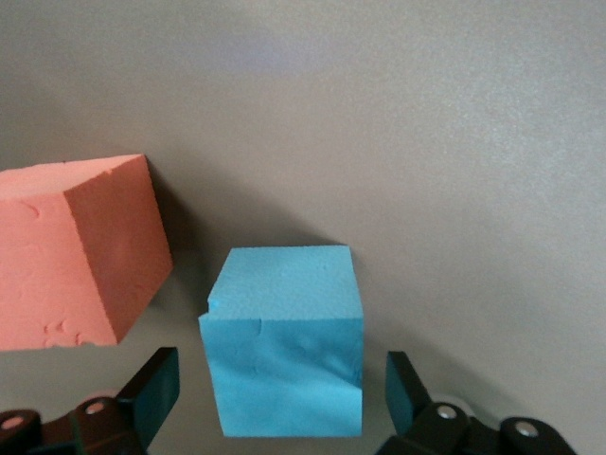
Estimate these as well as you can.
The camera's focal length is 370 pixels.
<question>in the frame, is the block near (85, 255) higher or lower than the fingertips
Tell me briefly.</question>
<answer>In the frame, the block near (85, 255) appears higher than the fingertips.</answer>
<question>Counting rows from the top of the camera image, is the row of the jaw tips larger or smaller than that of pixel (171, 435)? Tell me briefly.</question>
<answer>The row number is smaller for the jaw tips.</answer>
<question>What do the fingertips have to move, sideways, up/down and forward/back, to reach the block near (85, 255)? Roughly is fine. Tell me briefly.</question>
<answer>Approximately 6 centimeters left, 6 centimeters up and 4 centimeters back.</answer>
